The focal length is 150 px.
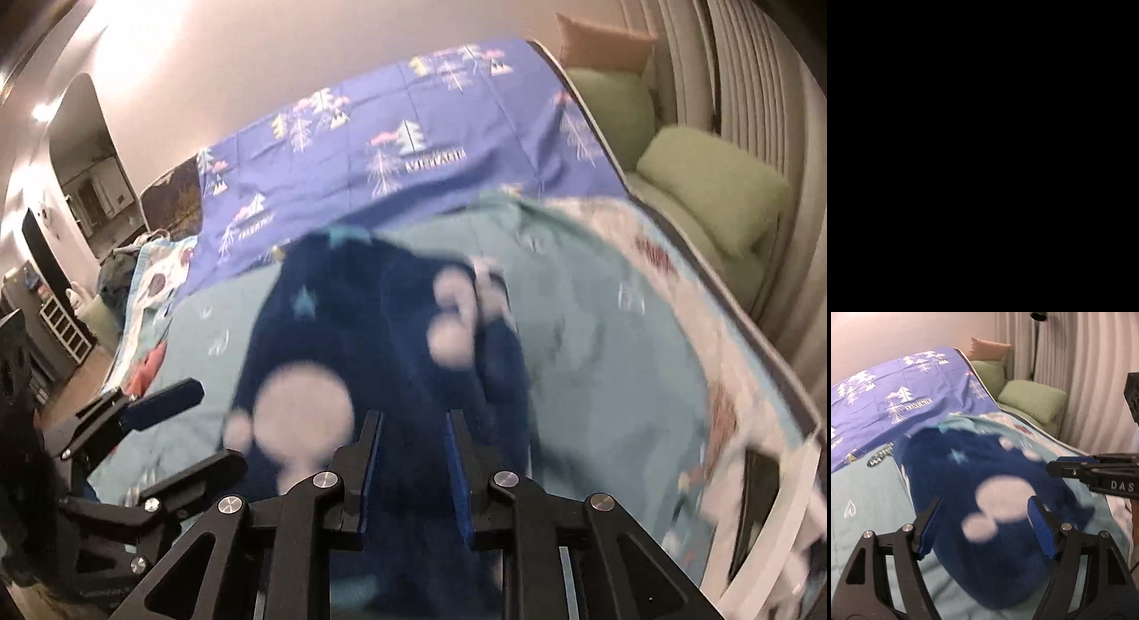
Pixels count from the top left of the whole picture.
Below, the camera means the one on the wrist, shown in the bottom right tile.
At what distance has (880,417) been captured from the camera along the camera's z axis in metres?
0.62

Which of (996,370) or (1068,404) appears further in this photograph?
(996,370)

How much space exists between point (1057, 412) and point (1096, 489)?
0.96m

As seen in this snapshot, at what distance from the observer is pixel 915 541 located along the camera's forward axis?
6.6 centimetres

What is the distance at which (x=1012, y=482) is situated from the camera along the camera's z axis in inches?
6.78

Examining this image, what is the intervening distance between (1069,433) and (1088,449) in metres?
0.21

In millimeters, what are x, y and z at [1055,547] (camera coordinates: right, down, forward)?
(37, 43, 62)

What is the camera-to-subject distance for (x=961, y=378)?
92.3 centimetres

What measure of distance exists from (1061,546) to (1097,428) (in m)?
1.15

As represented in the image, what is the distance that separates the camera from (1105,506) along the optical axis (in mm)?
221

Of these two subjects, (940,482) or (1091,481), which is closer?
(1091,481)

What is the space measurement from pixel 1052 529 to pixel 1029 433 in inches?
24.49

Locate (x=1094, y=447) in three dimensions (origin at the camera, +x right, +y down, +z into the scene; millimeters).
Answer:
(854, -142, 906)

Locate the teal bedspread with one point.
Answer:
(862, 502)

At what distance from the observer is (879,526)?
0.20 meters

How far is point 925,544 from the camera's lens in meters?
0.07

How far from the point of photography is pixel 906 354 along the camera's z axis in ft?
2.65

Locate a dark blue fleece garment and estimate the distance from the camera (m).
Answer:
[983, 492], 0.162 m

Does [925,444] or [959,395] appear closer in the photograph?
[925,444]
